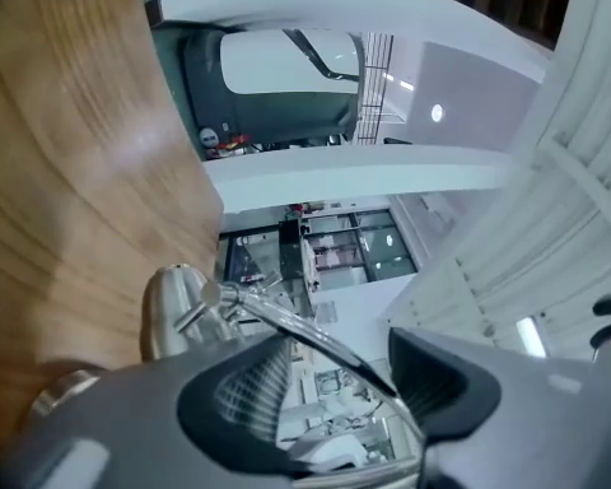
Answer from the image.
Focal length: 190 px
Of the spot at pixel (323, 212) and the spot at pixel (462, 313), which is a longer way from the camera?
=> spot at pixel (323, 212)
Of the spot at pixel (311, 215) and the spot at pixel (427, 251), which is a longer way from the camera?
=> spot at pixel (311, 215)
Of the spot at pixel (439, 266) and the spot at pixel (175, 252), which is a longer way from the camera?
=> spot at pixel (439, 266)
